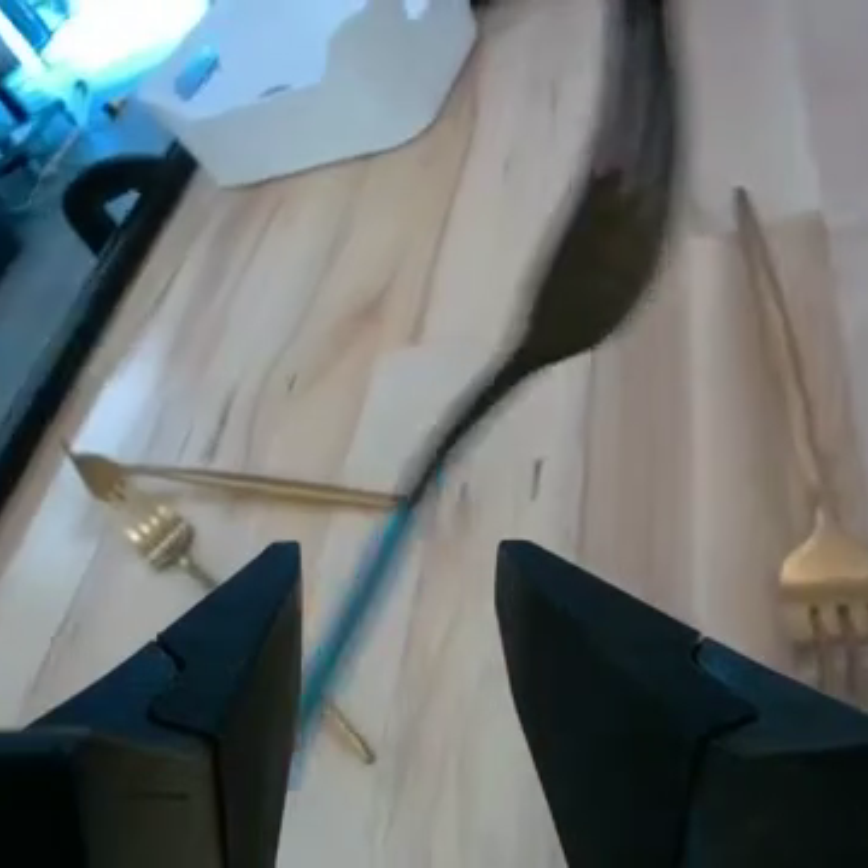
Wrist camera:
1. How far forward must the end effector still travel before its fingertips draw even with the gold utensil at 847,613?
7.2cm
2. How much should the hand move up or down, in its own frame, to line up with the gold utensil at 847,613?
Down: 5.2cm
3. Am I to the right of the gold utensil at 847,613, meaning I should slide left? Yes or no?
No
